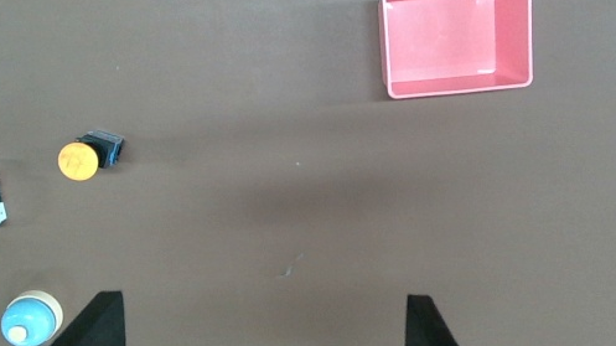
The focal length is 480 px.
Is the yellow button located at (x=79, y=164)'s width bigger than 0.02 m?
yes

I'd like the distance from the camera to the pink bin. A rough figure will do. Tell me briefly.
0.53 m from the camera.

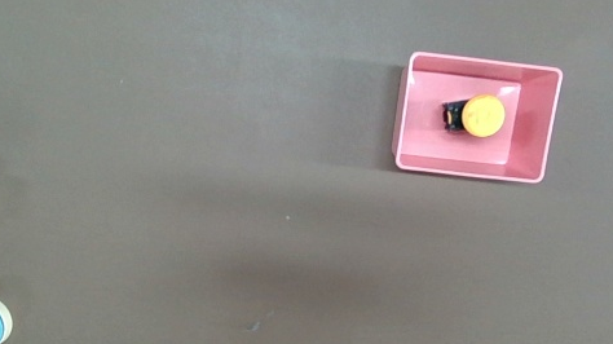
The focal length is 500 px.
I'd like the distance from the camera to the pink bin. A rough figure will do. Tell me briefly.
0.54 m from the camera.

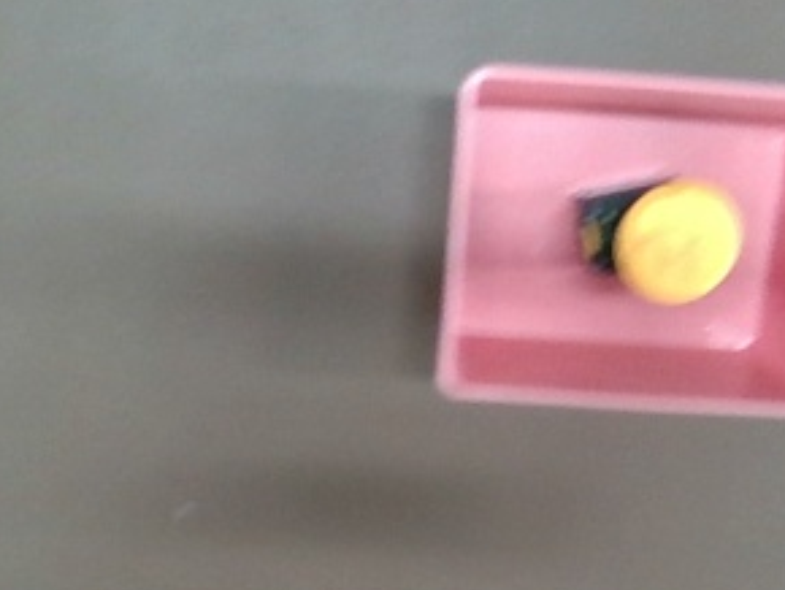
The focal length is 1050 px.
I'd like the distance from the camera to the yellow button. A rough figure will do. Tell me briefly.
0.34 m from the camera.

